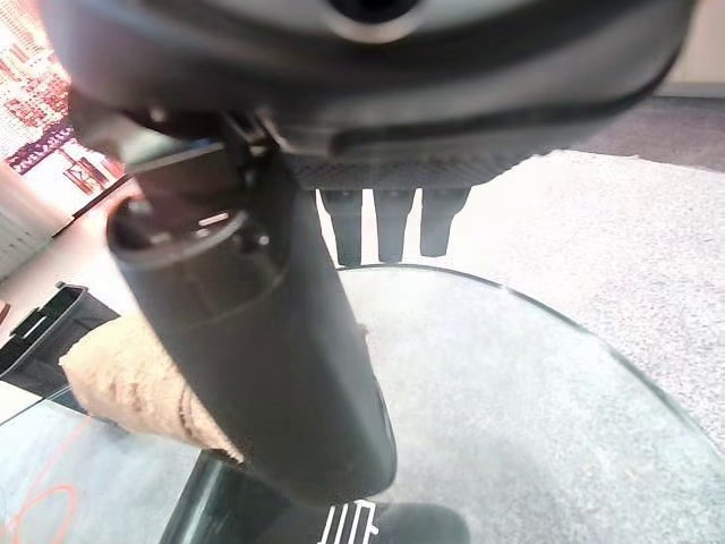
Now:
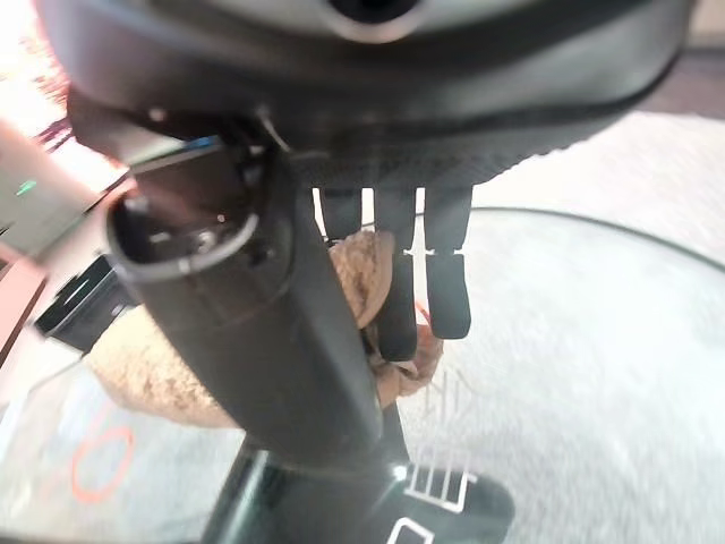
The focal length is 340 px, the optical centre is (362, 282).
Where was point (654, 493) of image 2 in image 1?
[597, 514]
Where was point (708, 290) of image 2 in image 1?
[643, 317]
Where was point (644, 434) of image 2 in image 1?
[587, 456]
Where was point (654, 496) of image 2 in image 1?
[597, 517]
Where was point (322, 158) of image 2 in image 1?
on the gripper
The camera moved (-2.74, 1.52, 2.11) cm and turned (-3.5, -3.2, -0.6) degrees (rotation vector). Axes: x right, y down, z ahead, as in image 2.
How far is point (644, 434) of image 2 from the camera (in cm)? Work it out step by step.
Same point in image 1: (587, 456)
Lens distortion: small
Corrected for the turn = (587, 456) rotated by (3.5, 3.2, 0.6) degrees = (606, 439)
Shift in x = 606 - 644 = -38 px
Pixels from centre = 606 - 362 = 244 px
Depth = (focal length * move right - pixels from centre * move ahead) / shift = (340 * (-2.74) - 244 * 2.11) / (-38) = (-931.6 - 514.84) / (-38) = -1446.44 / (-38) = 38.1 cm
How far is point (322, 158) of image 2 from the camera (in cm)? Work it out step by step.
Same point in image 1: it moves with the camera, so can't triangulate
Depth ~ 6.2 cm
